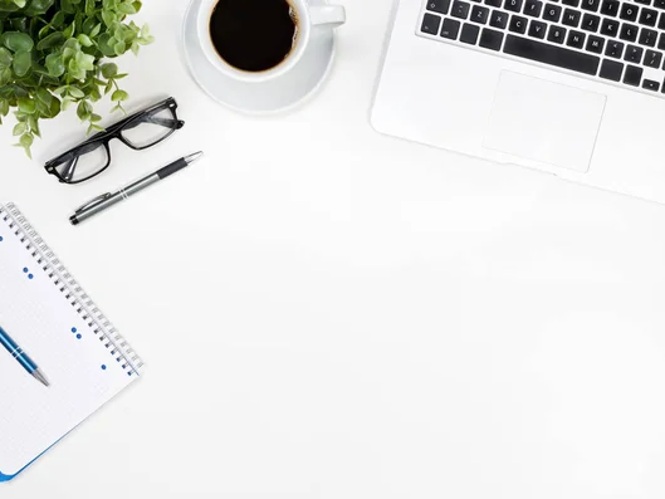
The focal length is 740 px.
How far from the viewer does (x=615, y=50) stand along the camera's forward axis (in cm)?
89

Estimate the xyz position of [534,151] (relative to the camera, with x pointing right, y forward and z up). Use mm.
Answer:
(251, 919, 122)

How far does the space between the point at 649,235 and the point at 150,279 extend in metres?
0.65

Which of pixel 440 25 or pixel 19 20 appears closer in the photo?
pixel 19 20

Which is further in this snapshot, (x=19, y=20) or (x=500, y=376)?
(x=500, y=376)

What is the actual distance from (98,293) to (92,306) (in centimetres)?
2

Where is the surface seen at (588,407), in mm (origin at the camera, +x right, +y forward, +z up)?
(342, 985, -211)

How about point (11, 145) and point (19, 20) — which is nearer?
point (19, 20)

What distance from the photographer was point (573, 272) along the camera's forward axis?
96cm

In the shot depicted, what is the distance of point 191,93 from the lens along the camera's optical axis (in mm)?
937

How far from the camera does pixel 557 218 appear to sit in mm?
956

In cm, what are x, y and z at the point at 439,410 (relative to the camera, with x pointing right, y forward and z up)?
(14, 98, -21)

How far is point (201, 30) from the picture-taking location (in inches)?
32.2

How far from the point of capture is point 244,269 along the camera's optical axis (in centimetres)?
97

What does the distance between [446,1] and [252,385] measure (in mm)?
541

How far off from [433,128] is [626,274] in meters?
0.32

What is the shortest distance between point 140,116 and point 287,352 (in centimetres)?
35

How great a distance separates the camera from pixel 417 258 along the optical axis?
0.96 meters

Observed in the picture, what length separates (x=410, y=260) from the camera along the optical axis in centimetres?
96

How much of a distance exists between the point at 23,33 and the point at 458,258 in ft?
1.85

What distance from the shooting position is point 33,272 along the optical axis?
3.15 feet
